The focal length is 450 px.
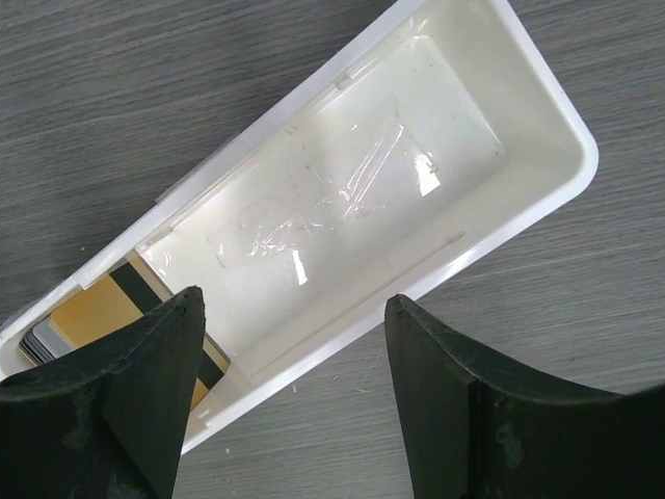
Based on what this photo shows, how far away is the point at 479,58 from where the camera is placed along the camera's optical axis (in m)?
0.21

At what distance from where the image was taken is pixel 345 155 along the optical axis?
23.9 centimetres

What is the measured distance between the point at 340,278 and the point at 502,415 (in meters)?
0.19

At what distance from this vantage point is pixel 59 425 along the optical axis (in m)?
0.06

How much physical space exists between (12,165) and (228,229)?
0.13 m

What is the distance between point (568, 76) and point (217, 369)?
0.24 metres

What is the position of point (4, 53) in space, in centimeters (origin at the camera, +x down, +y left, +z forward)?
(-10.5, 17.5, 22.7)

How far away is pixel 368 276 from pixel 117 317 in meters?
0.13

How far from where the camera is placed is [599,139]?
0.24 m

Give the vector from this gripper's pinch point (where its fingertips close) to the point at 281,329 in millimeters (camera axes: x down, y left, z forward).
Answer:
(28, 17, 109)

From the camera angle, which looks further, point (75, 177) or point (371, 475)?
point (371, 475)

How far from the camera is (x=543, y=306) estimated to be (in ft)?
0.85

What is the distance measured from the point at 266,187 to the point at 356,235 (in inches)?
2.20

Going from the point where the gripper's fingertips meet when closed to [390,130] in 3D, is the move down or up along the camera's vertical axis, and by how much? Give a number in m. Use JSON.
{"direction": "up", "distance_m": 0.079}

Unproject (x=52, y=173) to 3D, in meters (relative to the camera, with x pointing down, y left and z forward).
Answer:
(-0.043, 0.157, 0.241)

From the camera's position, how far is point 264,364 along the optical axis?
23.8 cm

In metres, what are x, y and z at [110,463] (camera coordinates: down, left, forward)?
(0.037, 0.038, 0.074)

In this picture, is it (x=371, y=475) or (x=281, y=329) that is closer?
(x=281, y=329)

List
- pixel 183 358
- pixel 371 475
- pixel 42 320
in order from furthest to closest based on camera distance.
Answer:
1. pixel 371 475
2. pixel 42 320
3. pixel 183 358

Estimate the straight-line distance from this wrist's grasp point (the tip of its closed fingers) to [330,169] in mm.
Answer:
110

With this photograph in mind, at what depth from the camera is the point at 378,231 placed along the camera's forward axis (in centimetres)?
24.9

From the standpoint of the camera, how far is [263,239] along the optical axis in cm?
24.9

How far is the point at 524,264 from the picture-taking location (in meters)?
0.25

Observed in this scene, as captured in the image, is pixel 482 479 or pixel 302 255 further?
pixel 302 255

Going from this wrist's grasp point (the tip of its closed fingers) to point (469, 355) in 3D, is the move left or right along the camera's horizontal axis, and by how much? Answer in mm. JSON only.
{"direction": "right", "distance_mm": 41}

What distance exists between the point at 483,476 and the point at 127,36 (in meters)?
0.25

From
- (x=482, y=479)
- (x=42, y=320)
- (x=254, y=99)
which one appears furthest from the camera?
(x=254, y=99)
